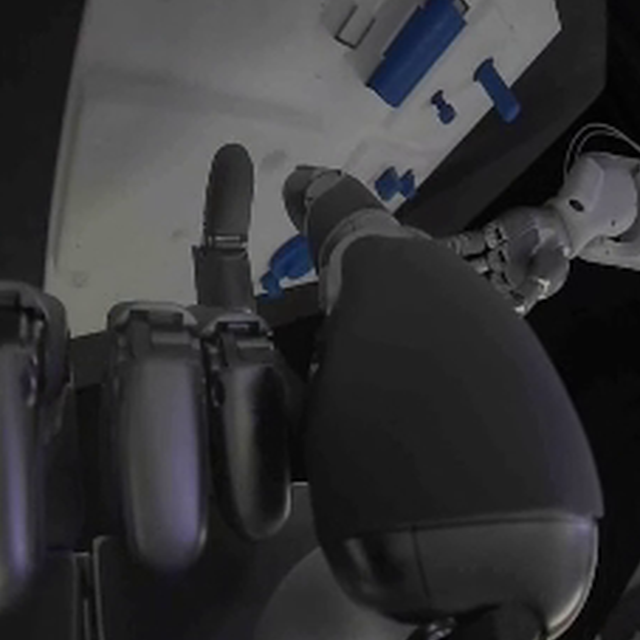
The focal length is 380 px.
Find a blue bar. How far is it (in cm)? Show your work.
Location: (424, 38)
Edge pixels: (379, 92), (455, 1)
Span in pixels = sqrt((455 - 379)**2 + (92 - 1)**2) = 119 px
Actual span ~ 5.9 cm
Distance = focal length * actual span / span in pixels = 380 * 5.9 / 119 = 18.8 cm
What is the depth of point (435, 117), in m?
0.306
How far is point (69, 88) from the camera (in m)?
0.138
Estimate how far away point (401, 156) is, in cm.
33.3
